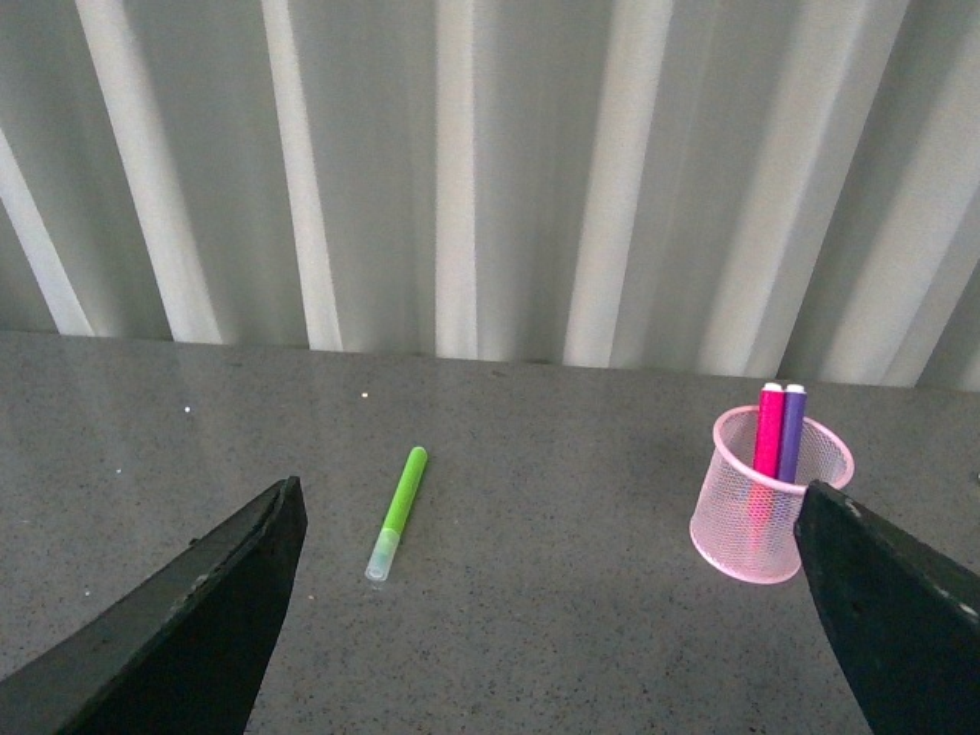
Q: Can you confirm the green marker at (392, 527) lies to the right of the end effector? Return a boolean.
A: False
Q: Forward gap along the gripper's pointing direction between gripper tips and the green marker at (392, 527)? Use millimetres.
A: 261 mm from the fingertips.
